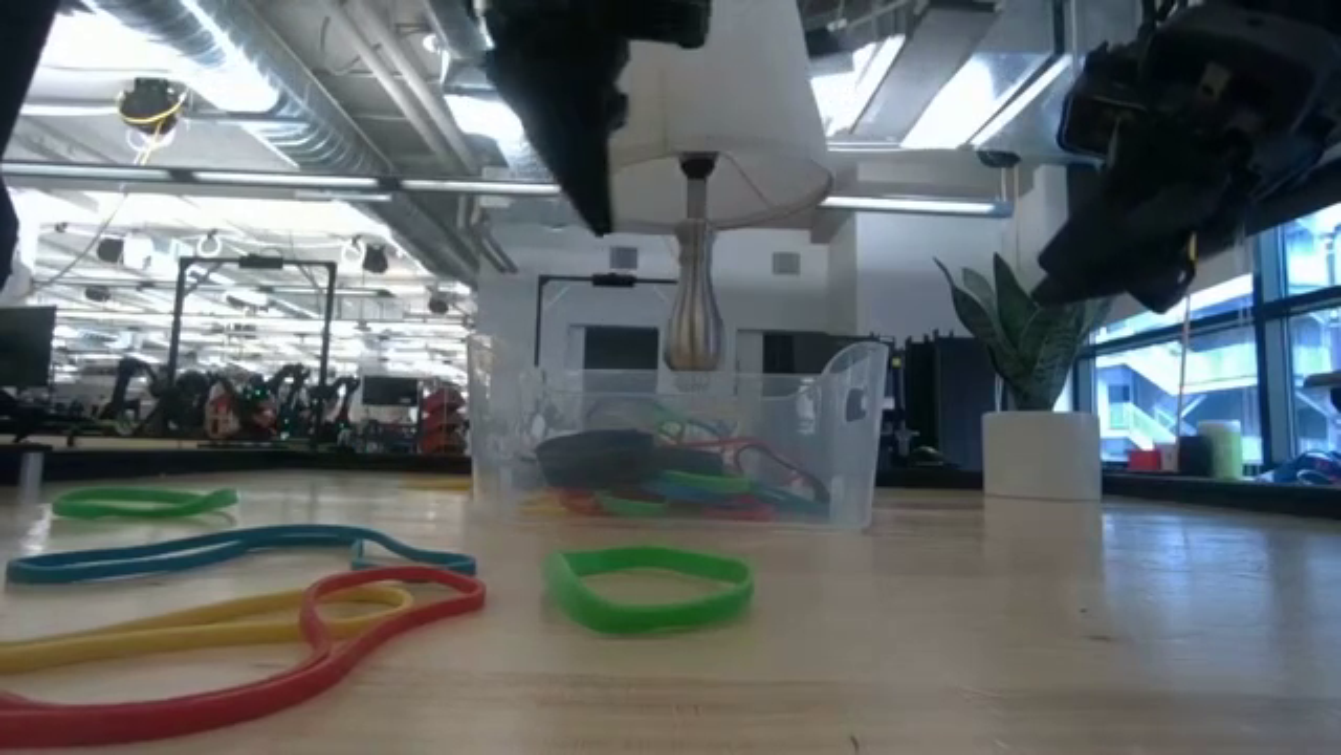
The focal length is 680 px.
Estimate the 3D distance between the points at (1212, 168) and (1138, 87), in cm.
8.3
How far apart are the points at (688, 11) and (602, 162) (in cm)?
8.8
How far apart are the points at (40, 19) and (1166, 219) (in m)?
0.608
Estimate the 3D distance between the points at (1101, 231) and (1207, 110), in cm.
6.3
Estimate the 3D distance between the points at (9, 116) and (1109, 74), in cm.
61.0
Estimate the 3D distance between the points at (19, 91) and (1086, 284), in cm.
60.6
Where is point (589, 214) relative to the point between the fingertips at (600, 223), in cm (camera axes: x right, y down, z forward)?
-0.4, -0.1, -1.4
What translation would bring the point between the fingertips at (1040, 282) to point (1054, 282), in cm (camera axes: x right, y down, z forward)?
1.5, -0.2, 1.3
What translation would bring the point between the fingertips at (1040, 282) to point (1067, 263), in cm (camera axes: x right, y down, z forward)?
0.2, -0.6, -2.2
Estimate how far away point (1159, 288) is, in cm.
37.5
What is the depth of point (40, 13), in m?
0.389
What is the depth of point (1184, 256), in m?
0.391
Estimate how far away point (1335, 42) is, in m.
0.328
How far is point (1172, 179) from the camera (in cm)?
32.3
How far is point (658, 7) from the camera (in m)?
0.328
